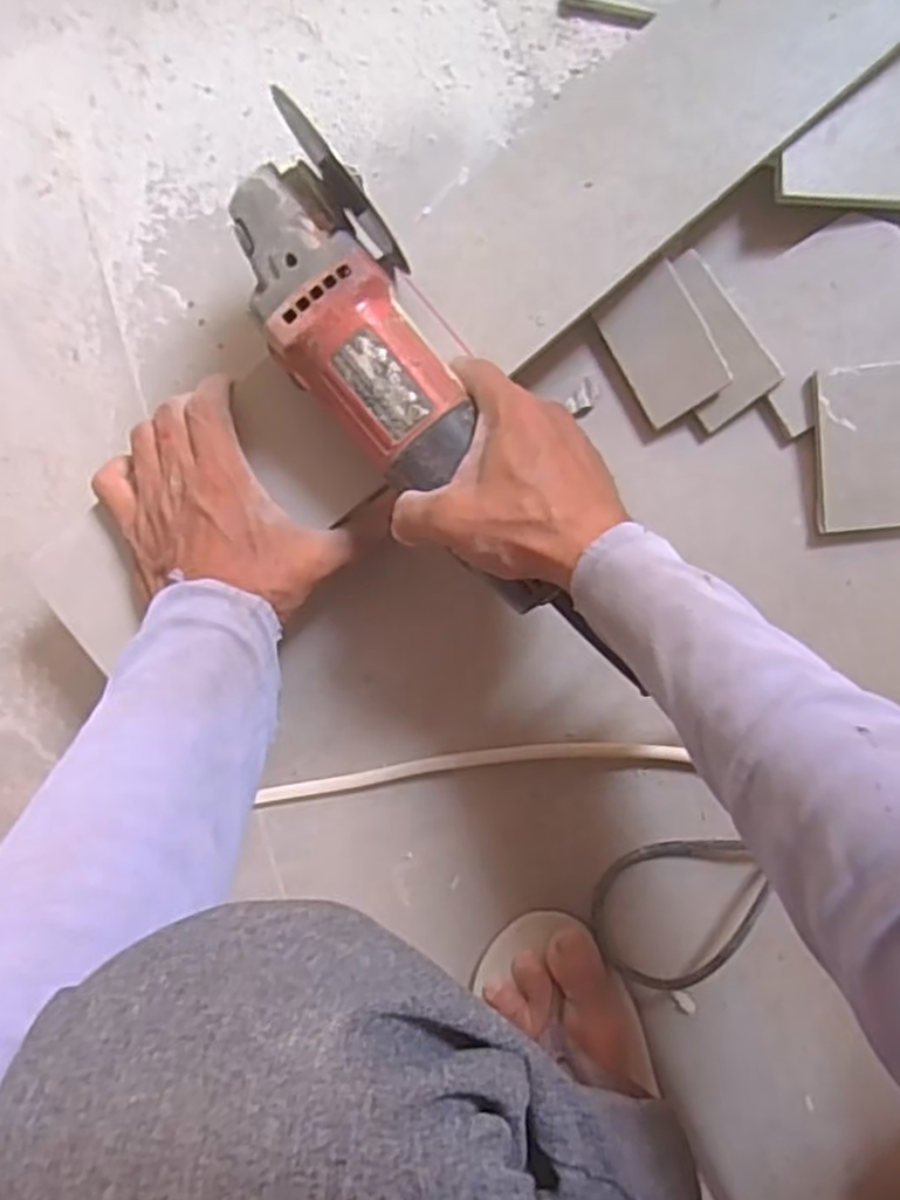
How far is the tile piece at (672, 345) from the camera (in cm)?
49.0
